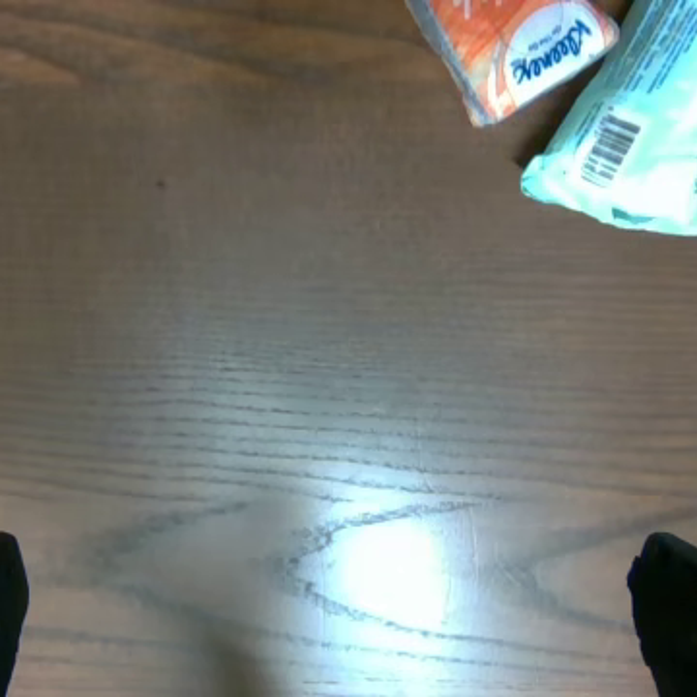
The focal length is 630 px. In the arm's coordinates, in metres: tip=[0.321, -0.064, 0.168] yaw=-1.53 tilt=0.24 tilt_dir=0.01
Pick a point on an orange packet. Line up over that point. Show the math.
Orange packet: at (514, 45)
Going straight down, the gripper lands at: (317, 339)
Error right in the image: about 0.064 m
Error up in the image: about 0.108 m
Image right, in the arm's axes = (cos(yaw), sin(yaw)) = (cos(-1.53), sin(-1.53)) = (0.041, -0.999)
Image up, in the arm's axes = (-sin(yaw), cos(yaw)) = (0.999, 0.041)
Move = error right * image right + error up * image up = 0.064 * (0.041, -0.999) + 0.108 * (0.999, 0.041) = (0.111, -0.060) m
New position = tip + move = (0.321, -0.064) + (0.111, -0.060) = (0.432, -0.124) m
Distance to move = sqrt(0.111^2 + (-0.060)^2) = 0.126 m
Already lined up (within 0.02 m)? 0.126 >= 0.02, so no
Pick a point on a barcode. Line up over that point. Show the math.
Barcode: at (616, 132)
Going straight down, the gripper lands at: (317, 339)
Error right in the image: about 0.102 m
Error up in the image: about 0.082 m
Image right, in the arm's axes = (cos(yaw), sin(yaw)) = (cos(-1.53), sin(-1.53)) = (0.041, -0.999)
Image up, in the arm's axes = (-sin(yaw), cos(yaw)) = (0.999, 0.041)
Move = error right * image right + error up * image up = 0.102 * (0.041, -0.999) + 0.082 * (0.999, 0.041) = (0.086, -0.099) m
New position = tip + move = (0.321, -0.064) + (0.086, -0.099) = (0.407, -0.163) m
Distance to move = sqrt(0.086^2 + (-0.099)^2) = 0.131 m
Already lined up (within 0.02 m)? 0.131 >= 0.02, so no
